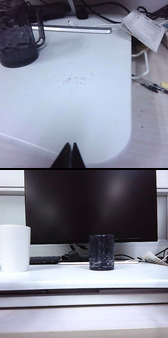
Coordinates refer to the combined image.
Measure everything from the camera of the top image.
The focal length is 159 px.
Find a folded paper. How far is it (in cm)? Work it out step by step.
Location: (144, 28)
Endpoints: (126, 16), (161, 40)
Size in pixels = √((161 - 126)² + (40 - 16)²) = 42 px
Physical size ≈ 10.5 cm
Distance = focal length · physical size / size in pixels = 159 · 10.5 / 42 = 39.8 cm
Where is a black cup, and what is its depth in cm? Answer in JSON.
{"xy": [11, 33], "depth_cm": 25.8}
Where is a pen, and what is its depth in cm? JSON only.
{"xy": [152, 86], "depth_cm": 31.8}
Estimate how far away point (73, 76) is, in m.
0.263
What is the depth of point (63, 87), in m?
0.243
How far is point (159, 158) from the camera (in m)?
0.212
